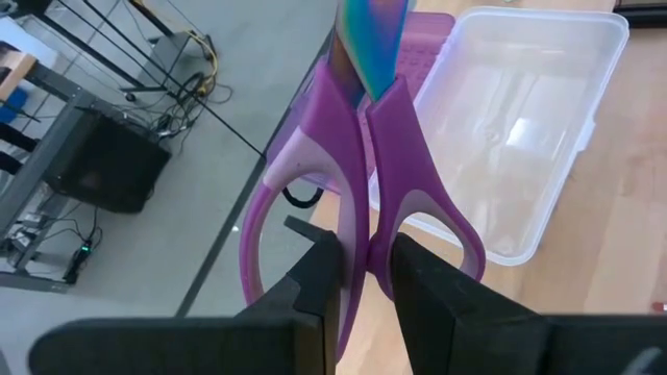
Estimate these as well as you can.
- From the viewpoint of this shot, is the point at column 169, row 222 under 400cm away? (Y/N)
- Y
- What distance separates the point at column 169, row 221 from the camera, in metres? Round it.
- approx. 2.01m
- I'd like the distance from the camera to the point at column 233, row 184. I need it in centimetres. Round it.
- approx. 189cm
